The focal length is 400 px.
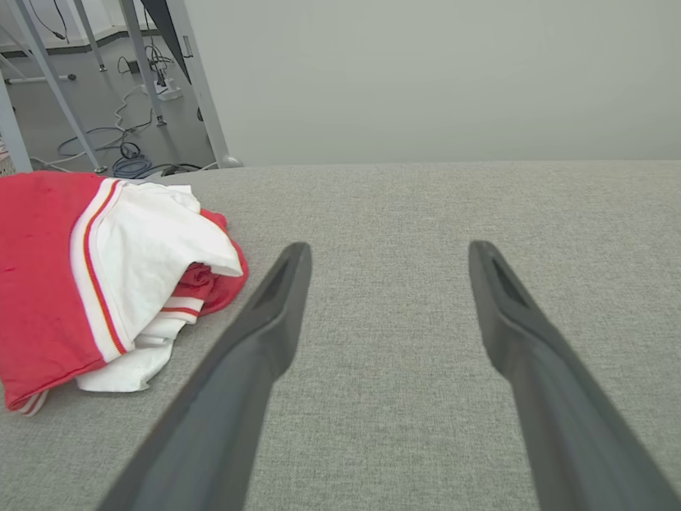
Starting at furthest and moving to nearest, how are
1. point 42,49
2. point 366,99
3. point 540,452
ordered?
point 42,49, point 366,99, point 540,452

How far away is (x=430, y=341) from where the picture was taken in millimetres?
253

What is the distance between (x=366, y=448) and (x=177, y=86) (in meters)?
1.971

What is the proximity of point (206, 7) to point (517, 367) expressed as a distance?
67.5 centimetres

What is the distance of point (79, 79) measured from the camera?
7.086 feet

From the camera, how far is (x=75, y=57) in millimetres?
2481

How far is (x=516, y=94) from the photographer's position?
1.882ft

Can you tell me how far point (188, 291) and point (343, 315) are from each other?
0.105m

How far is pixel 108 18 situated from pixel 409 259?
327.4cm

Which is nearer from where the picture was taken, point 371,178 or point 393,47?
point 371,178

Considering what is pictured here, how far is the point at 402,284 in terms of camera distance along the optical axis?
291mm

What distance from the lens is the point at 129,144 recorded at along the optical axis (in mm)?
1444

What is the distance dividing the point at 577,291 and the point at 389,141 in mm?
466

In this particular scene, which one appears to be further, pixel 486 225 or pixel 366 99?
pixel 366 99

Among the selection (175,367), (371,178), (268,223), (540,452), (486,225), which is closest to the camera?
(540,452)

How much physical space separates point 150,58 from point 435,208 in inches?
82.62

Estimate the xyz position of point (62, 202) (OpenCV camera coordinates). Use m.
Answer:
(-0.190, -0.037, 0.285)

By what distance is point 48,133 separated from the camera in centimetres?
160.2

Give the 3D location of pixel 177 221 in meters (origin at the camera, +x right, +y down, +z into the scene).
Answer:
(-0.112, -0.024, 0.285)

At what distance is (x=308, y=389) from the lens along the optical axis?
0.241 m

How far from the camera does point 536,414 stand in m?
0.066

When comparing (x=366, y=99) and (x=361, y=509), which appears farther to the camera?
(x=366, y=99)

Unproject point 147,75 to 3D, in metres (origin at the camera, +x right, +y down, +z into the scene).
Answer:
(-0.698, -0.652, 1.452)
